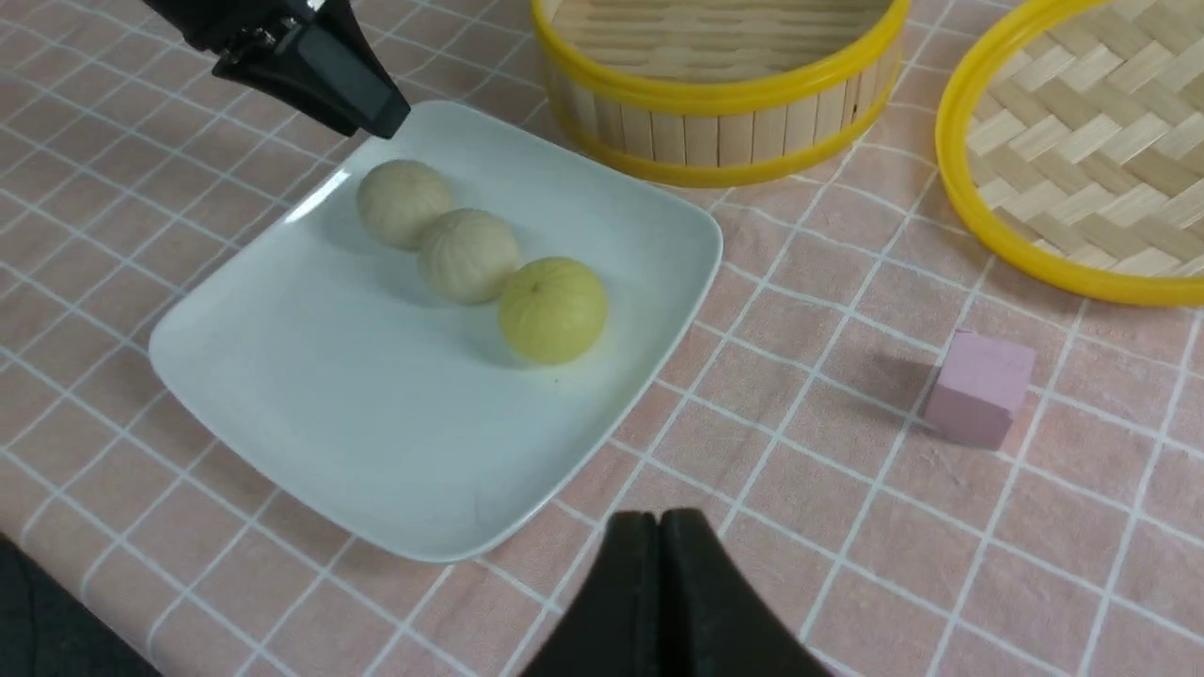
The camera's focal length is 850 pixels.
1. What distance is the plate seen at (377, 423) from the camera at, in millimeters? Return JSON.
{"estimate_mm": 422}
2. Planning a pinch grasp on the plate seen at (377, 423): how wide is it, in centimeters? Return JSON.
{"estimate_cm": 24.2}
